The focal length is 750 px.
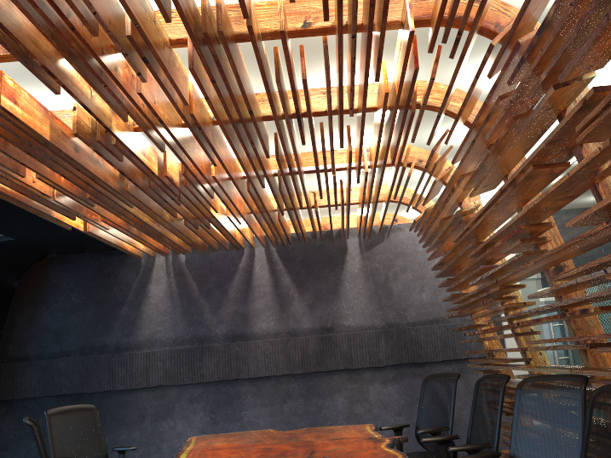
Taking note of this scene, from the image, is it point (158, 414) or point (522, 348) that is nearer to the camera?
point (522, 348)

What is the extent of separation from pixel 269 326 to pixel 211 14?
265 inches

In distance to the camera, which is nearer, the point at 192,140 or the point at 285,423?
the point at 192,140

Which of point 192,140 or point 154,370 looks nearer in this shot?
point 192,140

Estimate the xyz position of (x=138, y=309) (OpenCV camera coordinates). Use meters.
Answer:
(-2.16, 1.03, 9.98)

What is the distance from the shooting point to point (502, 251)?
16.8ft

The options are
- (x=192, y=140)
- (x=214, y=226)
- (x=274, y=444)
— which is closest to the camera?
(x=192, y=140)

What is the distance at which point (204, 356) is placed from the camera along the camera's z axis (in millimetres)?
9820

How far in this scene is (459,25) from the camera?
356 centimetres

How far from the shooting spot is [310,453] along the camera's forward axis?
212 inches

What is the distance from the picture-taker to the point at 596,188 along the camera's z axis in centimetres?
361

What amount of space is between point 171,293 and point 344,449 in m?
5.02

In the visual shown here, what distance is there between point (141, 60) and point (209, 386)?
260 inches

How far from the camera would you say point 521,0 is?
467cm

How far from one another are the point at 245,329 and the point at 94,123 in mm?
5285

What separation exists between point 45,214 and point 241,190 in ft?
6.03

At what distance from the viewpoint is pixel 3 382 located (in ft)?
32.5

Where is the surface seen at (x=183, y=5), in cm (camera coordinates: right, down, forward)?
(-53, -96, 317)

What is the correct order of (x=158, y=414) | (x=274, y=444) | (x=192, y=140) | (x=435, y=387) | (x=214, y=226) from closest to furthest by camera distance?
(x=192, y=140) < (x=274, y=444) < (x=435, y=387) < (x=214, y=226) < (x=158, y=414)

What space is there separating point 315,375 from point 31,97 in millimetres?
6115

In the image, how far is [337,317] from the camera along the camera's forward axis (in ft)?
32.3

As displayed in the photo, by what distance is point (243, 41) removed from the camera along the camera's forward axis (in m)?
3.90

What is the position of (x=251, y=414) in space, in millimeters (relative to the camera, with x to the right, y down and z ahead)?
(-662, 2292, 9695)
